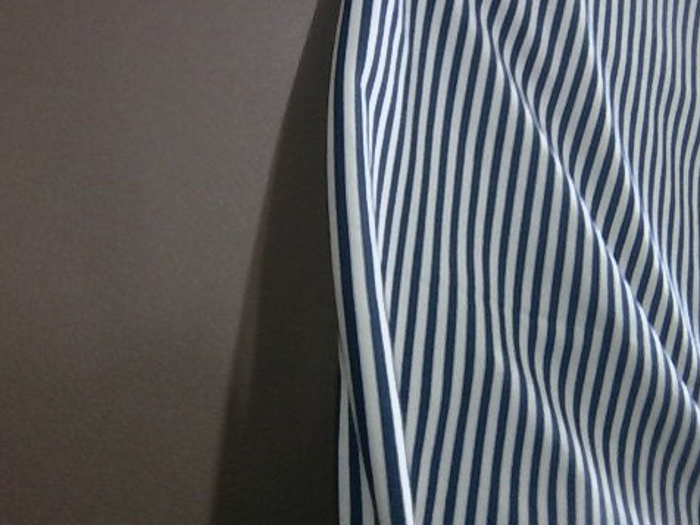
Give the depth of the surface at column 333, row 90 relative to the camera. Reply in plain English. -> 7.8in or so.
How much more distant than the surface at column 427, row 412 is the surface at column 621, row 299? Reply in plain English. -> 1.2in, approximately.
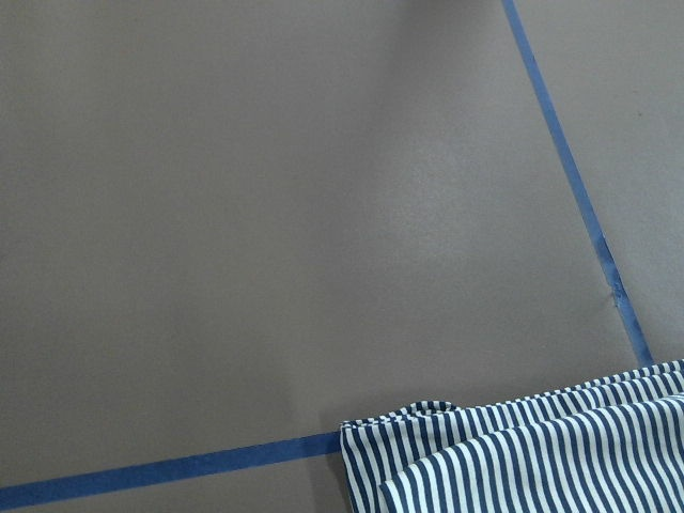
Give the depth of the surface at column 379, row 308 relative to the camera. Reply in plain English. -> 11.0in or so.
How much more distant than the surface at column 278, row 206 is the surface at column 432, row 93? Reply in plain English. -> 1.8in, approximately.
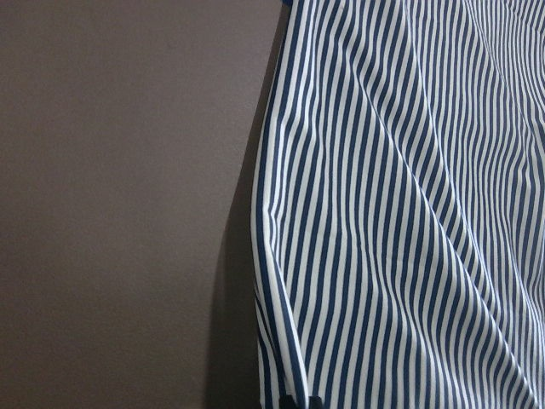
Give the depth of the surface at column 8, row 60 relative to the camera. Reply in plain English. -> 5.9in or so.
How much more distant than the surface at column 88, row 155 is the surface at column 312, row 229? Reply in plain English. -> 1.5in, approximately.
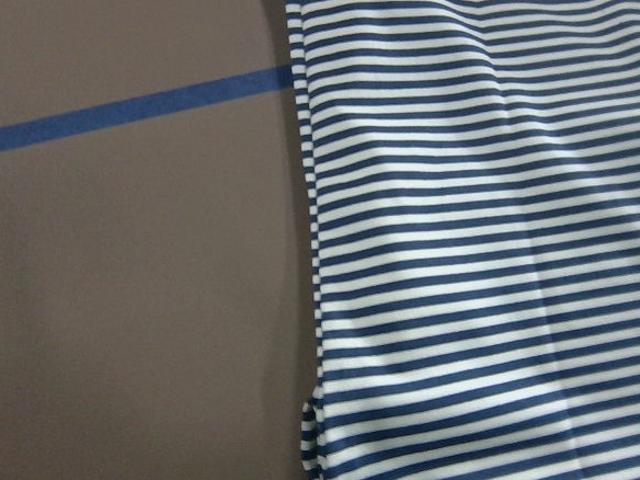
Give the depth of the surface at column 502, row 411 relative to the camera. Reply in plain English. -> 6.5in or so.
How much more distant than the surface at column 102, row 368 is the surface at column 205, row 13? Reply in plain English. -> 1.4in, approximately.
